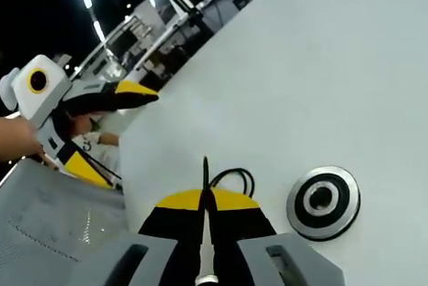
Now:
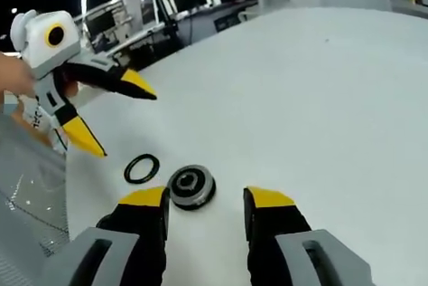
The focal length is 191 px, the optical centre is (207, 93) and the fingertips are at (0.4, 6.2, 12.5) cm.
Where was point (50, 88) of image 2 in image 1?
[50, 132]
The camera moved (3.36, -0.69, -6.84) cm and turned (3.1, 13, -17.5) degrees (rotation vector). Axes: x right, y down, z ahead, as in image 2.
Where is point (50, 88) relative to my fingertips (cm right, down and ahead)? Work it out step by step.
Match in image 1: (50, 132)
Lens distortion: too large to triangulate
Depth ≈ 16.5 cm
Right of the camera ≈ -18.0 cm
Down from the camera ≈ -0.7 cm
From the fingertips = (right, down, depth) − fingertips = (-18.0, -0.7, 16.5) − (0.4, 6.2, 12.5) = (-18.4, -6.9, 4.0) cm
Would the fingertips close on that exact spot? no
